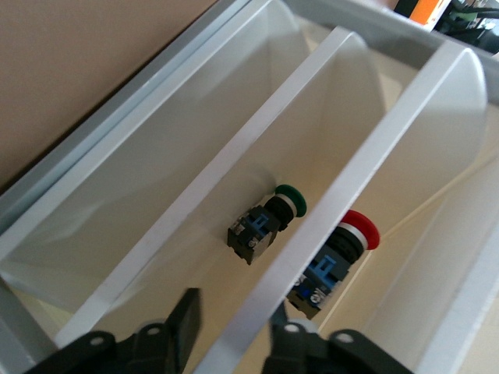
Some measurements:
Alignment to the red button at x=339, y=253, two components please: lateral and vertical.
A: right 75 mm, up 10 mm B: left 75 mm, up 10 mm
A: right 75 mm, up 10 mm
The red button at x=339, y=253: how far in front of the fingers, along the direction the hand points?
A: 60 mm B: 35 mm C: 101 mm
A: 60 mm
